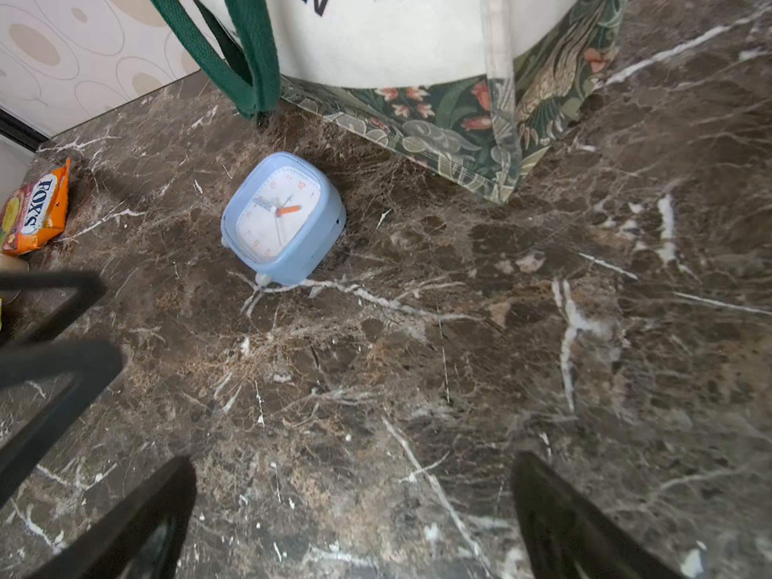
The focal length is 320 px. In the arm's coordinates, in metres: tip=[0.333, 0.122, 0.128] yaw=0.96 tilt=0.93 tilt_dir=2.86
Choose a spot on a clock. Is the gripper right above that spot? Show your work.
Clock: pixel (283, 220)
Going straight down, the gripper lands at: (431, 452)
Error right in the image ~ -0.097 m
Error up in the image ~ 0.156 m
Image right, in the arm's axes = (cos(yaw), sin(yaw)) = (cos(0.96), sin(0.96)) = (0.574, 0.819)
Image up, in the arm's axes = (-sin(yaw), cos(yaw)) = (-0.819, 0.574)
Move = error right * image right + error up * image up = -0.097 * (0.574, 0.819) + 0.156 * (-0.819, 0.574) = (-0.183, 0.010) m
Target = tip + move = (0.333, 0.122) + (-0.183, 0.010) = (0.150, 0.132) m
Length of the move = sqrt((-0.183)**2 + 0.010**2) = 0.183 m
Lined up (within 0.02 m)? 0.183 >= 0.02, so no
